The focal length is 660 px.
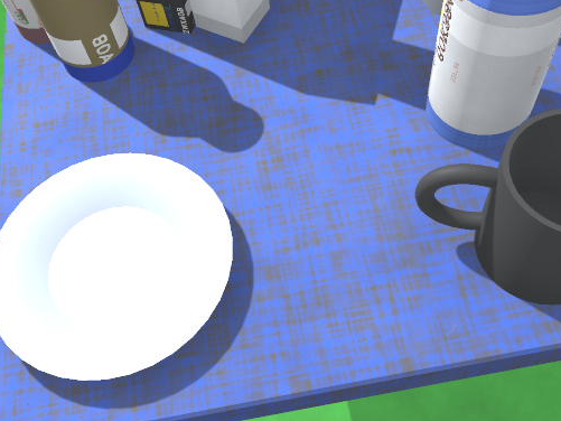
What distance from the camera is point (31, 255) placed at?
0.383 metres

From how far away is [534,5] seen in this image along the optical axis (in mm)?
308

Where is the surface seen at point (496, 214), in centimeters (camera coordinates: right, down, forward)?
(10.5, 0.2, 32.6)

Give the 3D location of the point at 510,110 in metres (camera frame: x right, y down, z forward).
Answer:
(0.128, -0.056, 0.375)

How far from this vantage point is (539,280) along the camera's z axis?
33.2cm

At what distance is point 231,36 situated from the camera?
18.38 inches

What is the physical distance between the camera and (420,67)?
1.451ft

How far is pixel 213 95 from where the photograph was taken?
445mm

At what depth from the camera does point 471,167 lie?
0.321 metres

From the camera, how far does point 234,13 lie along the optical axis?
44.5 centimetres

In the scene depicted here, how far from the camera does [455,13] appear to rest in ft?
1.102

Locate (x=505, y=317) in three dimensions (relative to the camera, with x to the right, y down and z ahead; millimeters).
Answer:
(119, 57, 352)
